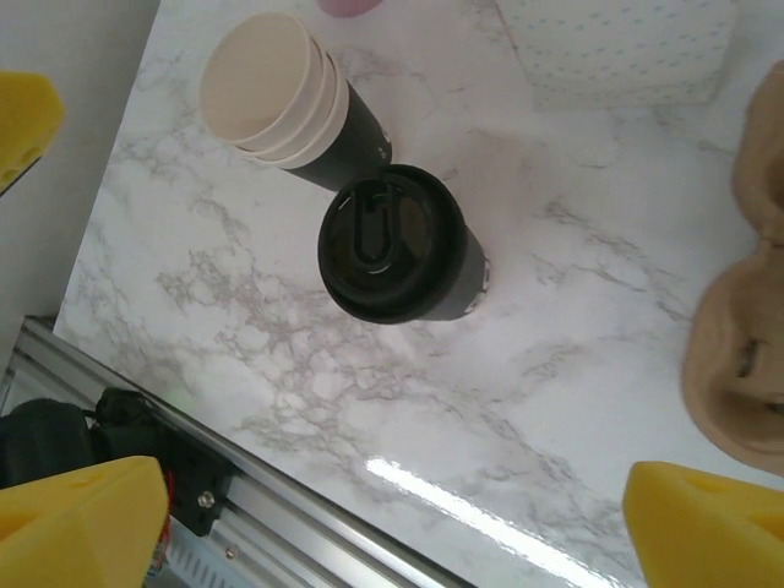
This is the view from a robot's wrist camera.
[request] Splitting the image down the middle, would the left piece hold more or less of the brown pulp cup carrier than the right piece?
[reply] less
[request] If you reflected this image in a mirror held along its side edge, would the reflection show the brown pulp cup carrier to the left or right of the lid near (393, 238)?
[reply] left
